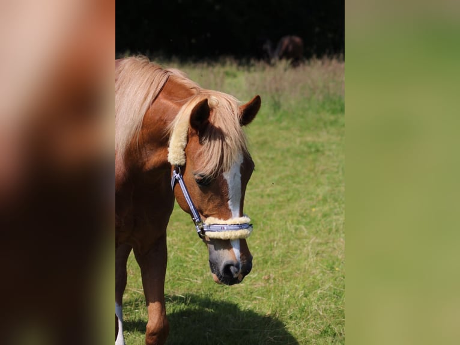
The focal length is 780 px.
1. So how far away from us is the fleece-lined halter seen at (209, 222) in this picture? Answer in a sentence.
It's about 2.33 m away.
